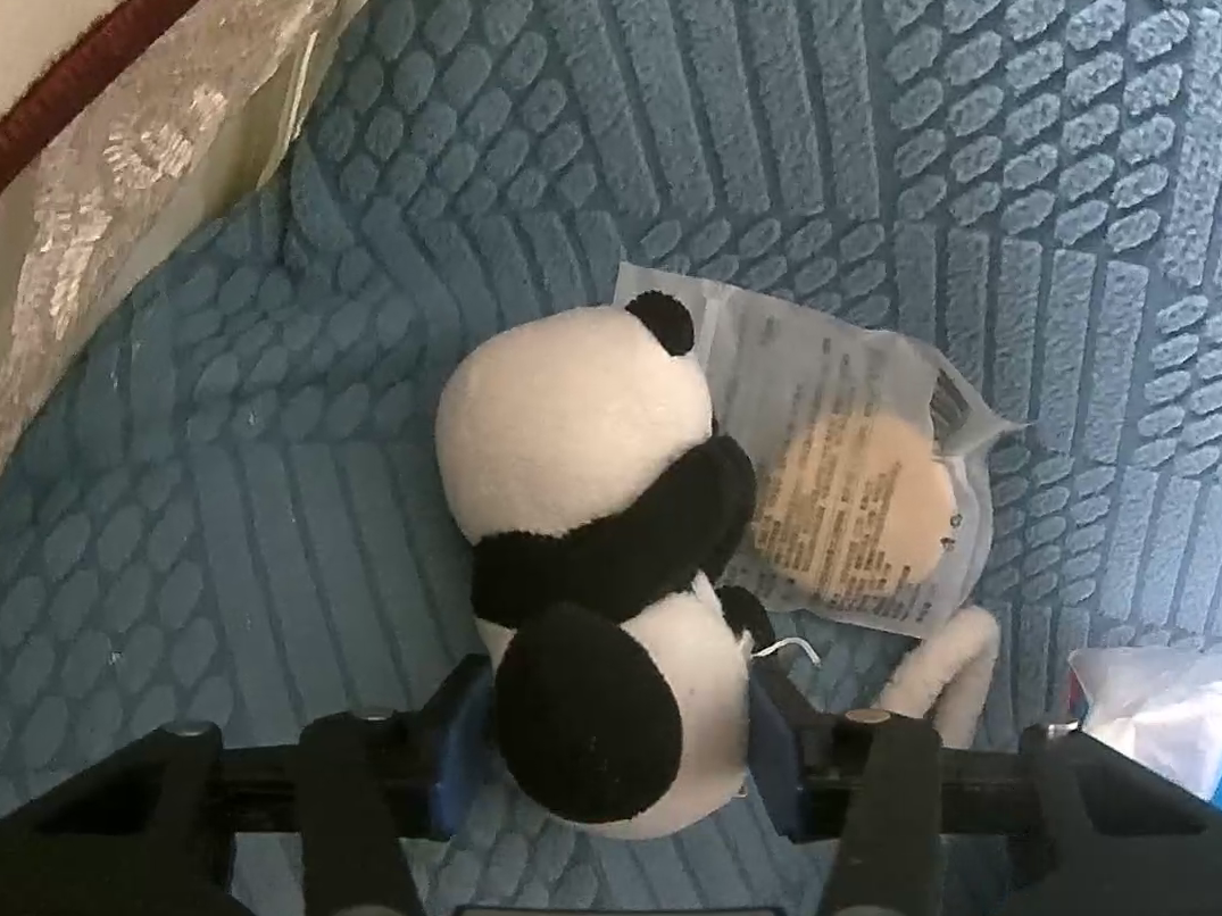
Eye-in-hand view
Quick check: width of the panda plush, in millimetres? No need to be exact. Reply in plain English. Answer: Width-wise, the panda plush comes in at 49 millimeters.
distance camera the panda plush
Measure in millimetres. No need to be exact. Reply in plain English. Answer: The panda plush appears at a camera distance of 147 millimeters.
What depth would a depth sensor at the camera report for the blue quilted bedcover, in millimetres? No need to be exact. Reply in plain English. Answer: In this image, the depth of the blue quilted bedcover is roughly 120 millimeters.
Could you tell me how long the panda plush is in the real world, in millimetres? No need to be exact. Reply in plain English. Answer: Judging from the image, the panda plush is about 96 millimeters long.
